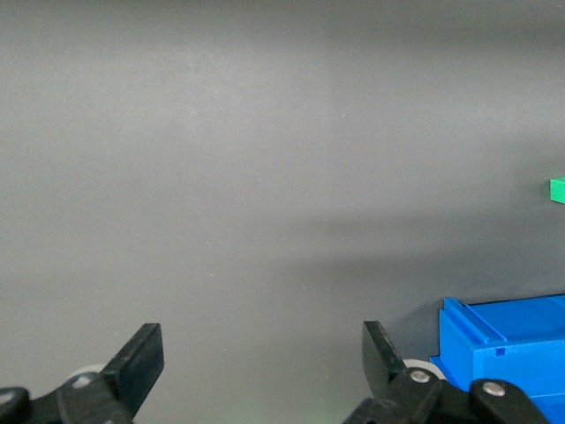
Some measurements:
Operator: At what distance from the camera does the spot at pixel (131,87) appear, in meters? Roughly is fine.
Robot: 0.52 meters
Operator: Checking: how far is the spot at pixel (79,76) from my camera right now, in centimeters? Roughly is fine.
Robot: 51 centimeters
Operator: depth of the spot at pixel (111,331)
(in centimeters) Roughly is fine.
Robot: 61 centimeters
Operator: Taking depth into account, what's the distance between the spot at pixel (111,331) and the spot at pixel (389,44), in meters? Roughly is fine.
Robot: 0.66 meters
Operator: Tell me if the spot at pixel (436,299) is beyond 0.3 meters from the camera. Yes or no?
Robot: yes
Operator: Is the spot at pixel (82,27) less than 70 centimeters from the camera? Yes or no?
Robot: yes
